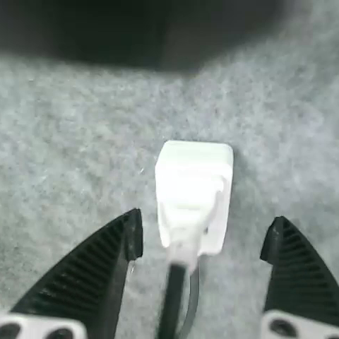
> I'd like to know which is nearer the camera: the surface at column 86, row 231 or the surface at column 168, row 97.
The surface at column 168, row 97 is nearer.
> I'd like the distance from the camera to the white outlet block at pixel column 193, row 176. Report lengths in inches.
The depth is 4.8 inches.
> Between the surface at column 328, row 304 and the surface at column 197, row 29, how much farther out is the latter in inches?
Close to 1.2 inches.
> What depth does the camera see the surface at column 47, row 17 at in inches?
It's 4.8 inches away.
